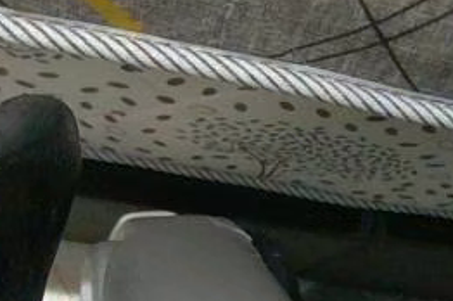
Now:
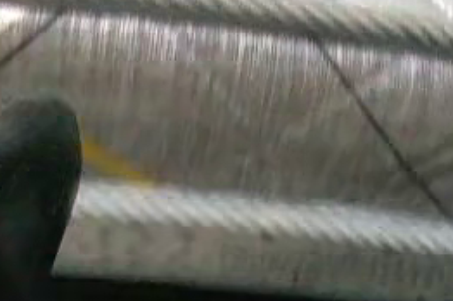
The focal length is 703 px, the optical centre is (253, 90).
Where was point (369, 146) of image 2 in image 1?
[342, 2]
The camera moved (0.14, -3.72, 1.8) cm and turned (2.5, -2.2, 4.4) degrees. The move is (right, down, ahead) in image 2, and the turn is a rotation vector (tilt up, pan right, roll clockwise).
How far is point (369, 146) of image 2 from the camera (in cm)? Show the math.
Same point in image 1: (342, 2)
Lens distortion: small
Corrected for the turn = (342, 2) rotated by (-2.5, 2.2, -4.4) degrees = (363, 25)
Parallax in y = 25 − 146 = -121 px
Pixels from centre = 25 − 90 = -65 px
Depth = (focal length × move down − pixels from centre × move ahead) ÷ parallax = (703 × (-3.72) − (-65) × 1.8) ÷ (-121) = (-2615.16 − (-117)) ÷ (-121) = -2498.16 ÷ (-121) = 20.6 cm
